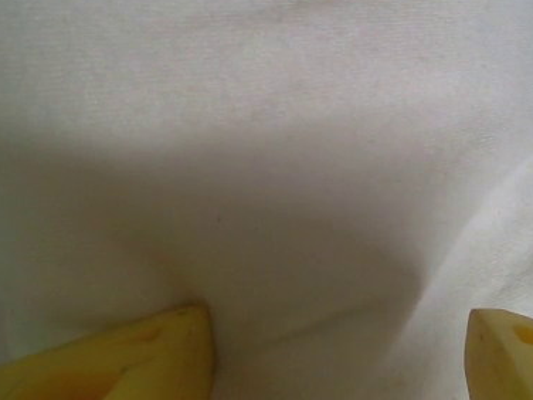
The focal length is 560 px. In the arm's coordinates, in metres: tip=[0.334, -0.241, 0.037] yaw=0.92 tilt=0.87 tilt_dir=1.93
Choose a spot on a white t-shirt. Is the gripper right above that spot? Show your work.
White t-shirt: at (305, 43)
Going straight down, the gripper lands at: (294, 327)
Offset right in the image: about -0.003 m
Offset up in the image: about 0.054 m
Image right, in the arm's axes = (cos(yaw), sin(yaw)) = (cos(0.92), sin(0.92)) = (0.606, 0.796)
Image up, in the arm's axes = (-sin(yaw), cos(yaw)) = (-0.796, 0.606)
Move = offset right * image right + offset up * image up = -0.003 * (0.606, 0.796) + 0.054 * (-0.796, 0.606) = (-0.045, 0.030) m
New position = tip + move = (0.334, -0.241) + (-0.045, 0.030) = (0.289, -0.211) m
Length of the move = sqrt((-0.045)^2 + 0.030^2) = 0.054 m
Lined up (within 0.02 m)? 0.054 >= 0.02, so no
